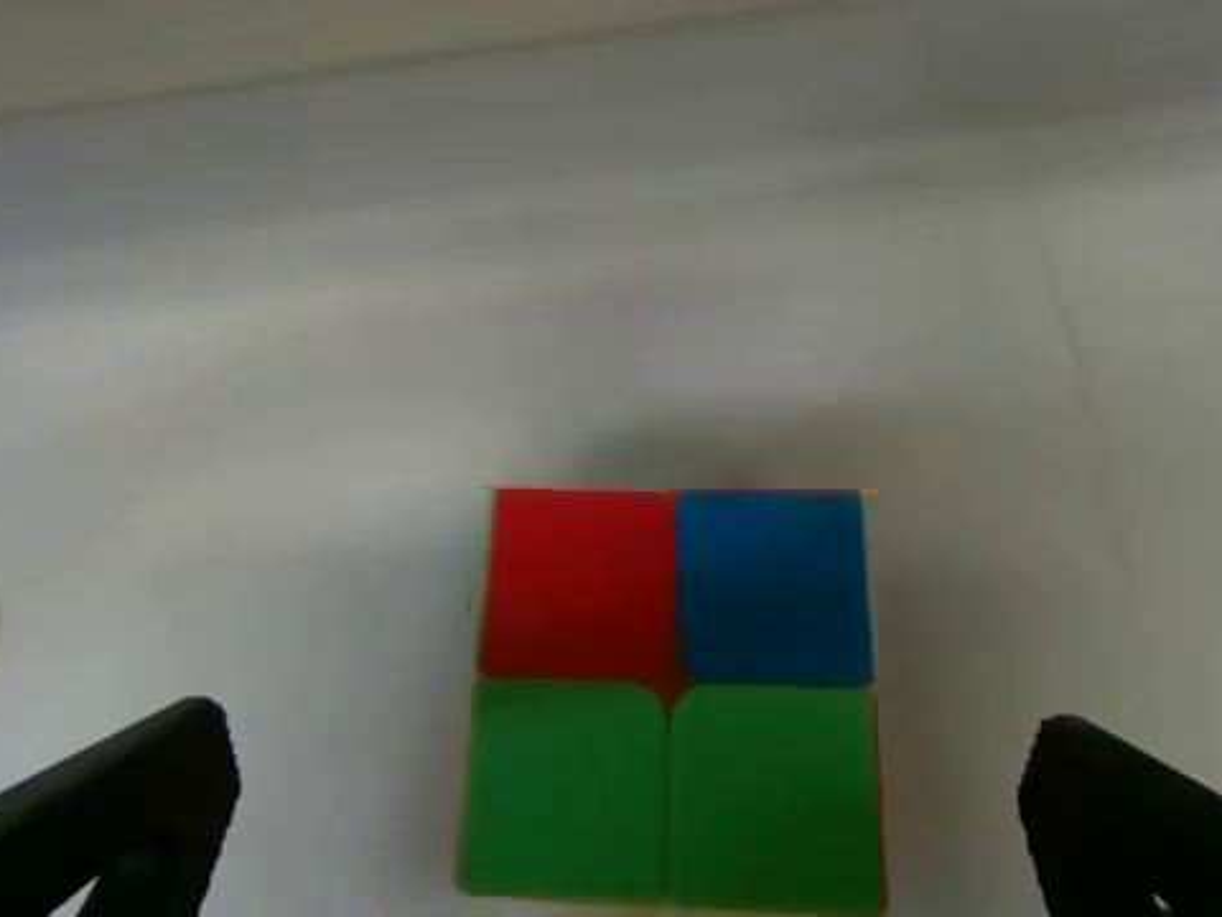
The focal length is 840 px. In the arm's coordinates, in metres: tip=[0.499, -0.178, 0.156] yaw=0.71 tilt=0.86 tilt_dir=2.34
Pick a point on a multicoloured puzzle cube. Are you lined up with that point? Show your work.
Multicoloured puzzle cube: at (675, 788)
Where the gripper would land if lowered straight down: (634, 724)
Offset right in the image ≈ 0.006 m
Offset up in the image ≈ -0.007 m
Image right, in the arm's axes = (cos(yaw), sin(yaw)) = (cos(0.71), sin(0.71)) = (0.758, 0.652)
Image up, in the arm's axes = (-sin(yaw), cos(yaw)) = (-0.652, 0.758)
Move = offset right × image right + offset up × image up = 0.006 × (0.758, 0.652) + (-0.007) × (-0.652, 0.758) = (0.009, -0.001) m
Target = tip + move = (0.499, -0.178) + (0.009, -0.001) = (0.508, -0.179) m
Distance to move = √(0.009² + (-0.001)²) = 0.009 m
Lined up (within 0.02 m)? 0.009 < 0.02, so yes
